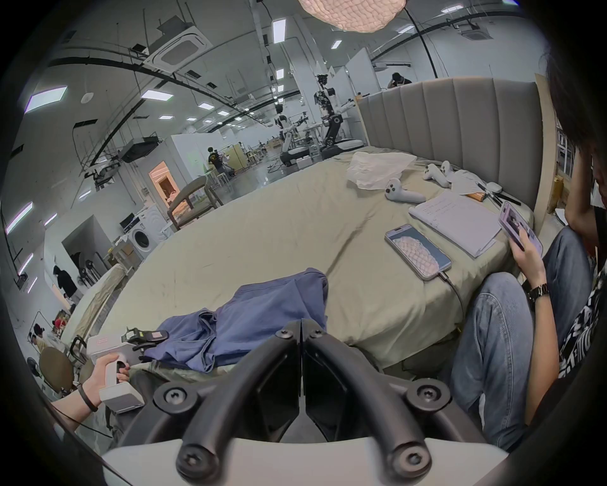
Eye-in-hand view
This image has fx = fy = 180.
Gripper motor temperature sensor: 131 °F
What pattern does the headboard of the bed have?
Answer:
The headboard is divided into padded panels by vertical seams.
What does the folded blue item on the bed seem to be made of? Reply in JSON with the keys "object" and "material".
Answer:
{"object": "folded blue item", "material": "fabric"}
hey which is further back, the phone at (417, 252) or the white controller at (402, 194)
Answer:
white controller
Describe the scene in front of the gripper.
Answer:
A large bed with a pale green sheet and a grey headboard stands in a big, brightly lit indoor space. A folded blue cloth lies at the near edge, with phones, papers and white devices towards the right. A person in jeans sits on the right, and robotic equipment and other furniture are in the background.
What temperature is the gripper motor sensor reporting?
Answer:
131 °F
